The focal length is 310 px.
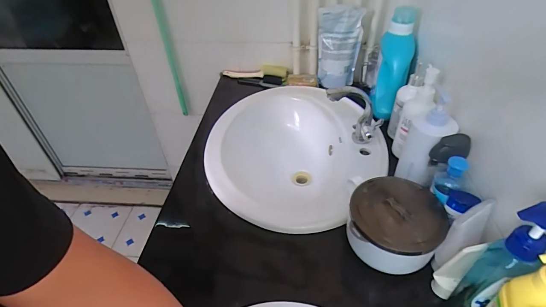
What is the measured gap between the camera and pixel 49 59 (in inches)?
59.17

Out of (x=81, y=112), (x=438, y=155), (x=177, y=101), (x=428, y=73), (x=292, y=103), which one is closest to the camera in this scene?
(x=438, y=155)

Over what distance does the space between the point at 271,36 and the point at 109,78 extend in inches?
34.18

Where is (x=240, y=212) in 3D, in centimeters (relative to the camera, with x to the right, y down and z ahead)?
(-6.9, 12.6, 66.6)

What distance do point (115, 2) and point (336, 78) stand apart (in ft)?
2.832

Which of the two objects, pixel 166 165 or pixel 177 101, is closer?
pixel 177 101

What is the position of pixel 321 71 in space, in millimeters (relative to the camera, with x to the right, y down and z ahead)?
(156, -264, 1012)

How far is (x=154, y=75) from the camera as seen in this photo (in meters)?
1.300

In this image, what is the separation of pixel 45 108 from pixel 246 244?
1.576 meters

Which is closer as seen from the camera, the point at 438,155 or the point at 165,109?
the point at 438,155

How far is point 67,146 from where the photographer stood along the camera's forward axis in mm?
1737

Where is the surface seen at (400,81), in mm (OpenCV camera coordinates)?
(314, -179, 775)

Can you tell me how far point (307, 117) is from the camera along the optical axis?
39.12 inches

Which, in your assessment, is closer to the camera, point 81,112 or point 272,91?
point 272,91

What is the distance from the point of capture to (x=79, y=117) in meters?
1.635

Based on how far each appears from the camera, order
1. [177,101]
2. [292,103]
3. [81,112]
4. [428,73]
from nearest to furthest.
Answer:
[428,73]
[292,103]
[177,101]
[81,112]

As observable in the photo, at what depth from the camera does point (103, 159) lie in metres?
1.759

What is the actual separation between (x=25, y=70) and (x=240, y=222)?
156.1 centimetres

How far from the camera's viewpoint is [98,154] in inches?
68.76

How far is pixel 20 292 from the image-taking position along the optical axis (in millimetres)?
243

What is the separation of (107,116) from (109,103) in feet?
0.272

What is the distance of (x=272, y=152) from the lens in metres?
0.995

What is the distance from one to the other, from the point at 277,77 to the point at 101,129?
1088mm
